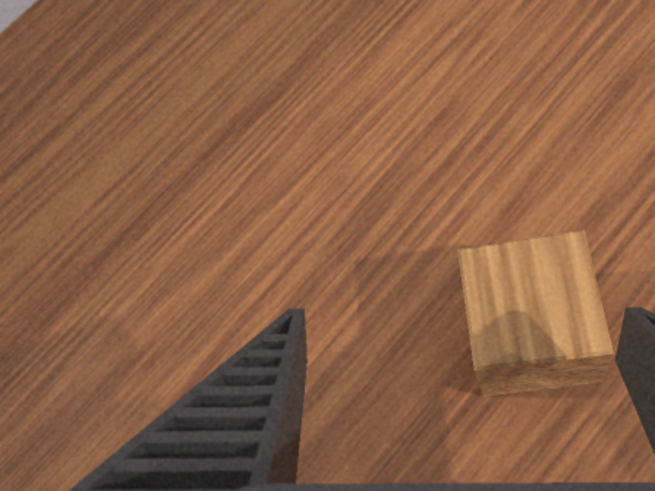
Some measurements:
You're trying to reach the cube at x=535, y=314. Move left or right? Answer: right
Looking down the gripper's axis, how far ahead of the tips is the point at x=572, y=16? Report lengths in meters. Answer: 0.139 m
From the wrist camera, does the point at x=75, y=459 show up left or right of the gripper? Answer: left
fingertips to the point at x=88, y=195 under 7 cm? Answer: no
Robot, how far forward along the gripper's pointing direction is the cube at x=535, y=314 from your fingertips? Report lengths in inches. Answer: 0.9 in
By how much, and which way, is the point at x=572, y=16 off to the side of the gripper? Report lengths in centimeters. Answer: right: 5.7 cm
